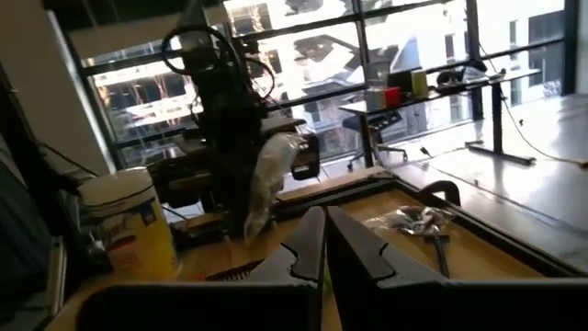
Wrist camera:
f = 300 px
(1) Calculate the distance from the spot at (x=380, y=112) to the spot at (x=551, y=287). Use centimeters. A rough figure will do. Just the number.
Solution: 237
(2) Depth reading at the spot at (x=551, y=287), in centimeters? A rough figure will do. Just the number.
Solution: 3
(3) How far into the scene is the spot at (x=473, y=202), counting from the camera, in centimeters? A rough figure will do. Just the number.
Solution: 224
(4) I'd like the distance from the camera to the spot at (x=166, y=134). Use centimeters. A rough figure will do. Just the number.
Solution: 340
